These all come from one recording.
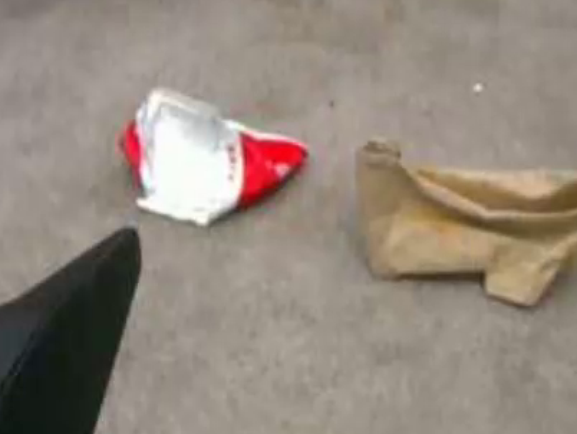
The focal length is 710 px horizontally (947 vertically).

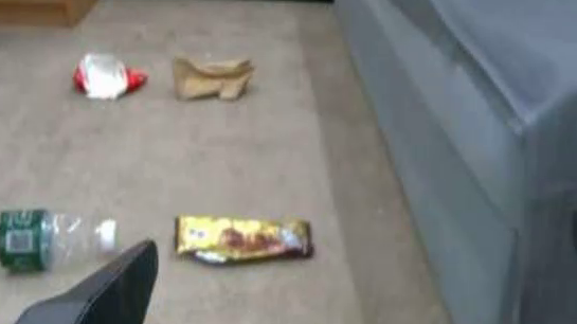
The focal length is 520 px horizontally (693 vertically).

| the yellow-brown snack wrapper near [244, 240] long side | 20.0 centimetres. |
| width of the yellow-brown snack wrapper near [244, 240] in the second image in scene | 6.4 centimetres. |
